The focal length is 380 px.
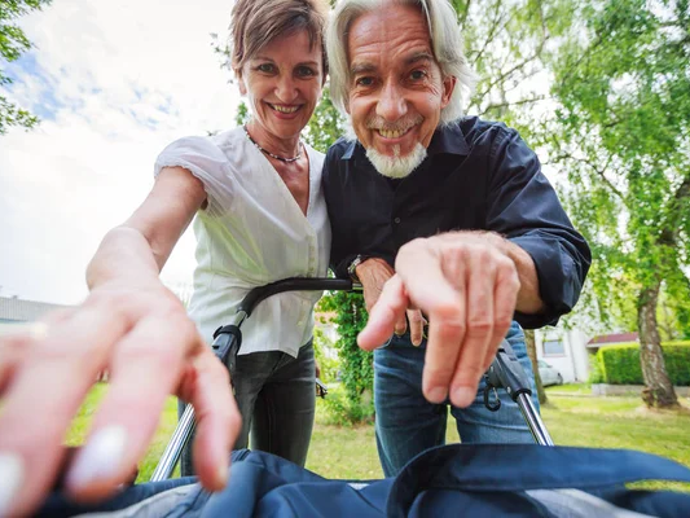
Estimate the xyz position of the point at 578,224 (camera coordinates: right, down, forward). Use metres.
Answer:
(4.51, -0.67, 7.22)

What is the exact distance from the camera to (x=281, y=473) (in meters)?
0.85

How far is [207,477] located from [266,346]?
1.24m

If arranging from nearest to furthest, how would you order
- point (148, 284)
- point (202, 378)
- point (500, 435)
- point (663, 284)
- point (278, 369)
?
point (202, 378)
point (148, 284)
point (500, 435)
point (278, 369)
point (663, 284)

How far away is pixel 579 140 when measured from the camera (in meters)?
7.21

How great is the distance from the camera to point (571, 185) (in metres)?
7.55

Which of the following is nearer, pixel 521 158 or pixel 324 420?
pixel 521 158

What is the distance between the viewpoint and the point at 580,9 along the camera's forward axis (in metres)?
6.95

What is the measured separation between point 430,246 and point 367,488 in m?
0.55

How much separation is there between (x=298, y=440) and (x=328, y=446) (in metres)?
4.52

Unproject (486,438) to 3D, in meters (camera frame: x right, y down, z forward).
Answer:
(0.58, 0.73, 1.54)

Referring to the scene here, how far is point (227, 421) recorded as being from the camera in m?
0.44

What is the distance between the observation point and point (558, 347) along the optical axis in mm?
26698

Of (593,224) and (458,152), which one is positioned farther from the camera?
(593,224)

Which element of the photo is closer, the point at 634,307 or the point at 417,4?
the point at 417,4

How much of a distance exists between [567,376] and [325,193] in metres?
29.2

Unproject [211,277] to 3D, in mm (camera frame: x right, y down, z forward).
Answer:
(-588, 83, 1721)

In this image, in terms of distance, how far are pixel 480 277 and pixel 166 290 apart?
1.76 feet

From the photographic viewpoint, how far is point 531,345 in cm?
965

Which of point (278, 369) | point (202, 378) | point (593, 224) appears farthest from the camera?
point (593, 224)

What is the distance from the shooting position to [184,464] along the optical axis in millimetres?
1526

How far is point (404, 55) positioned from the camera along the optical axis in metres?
1.63

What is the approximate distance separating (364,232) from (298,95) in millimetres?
697
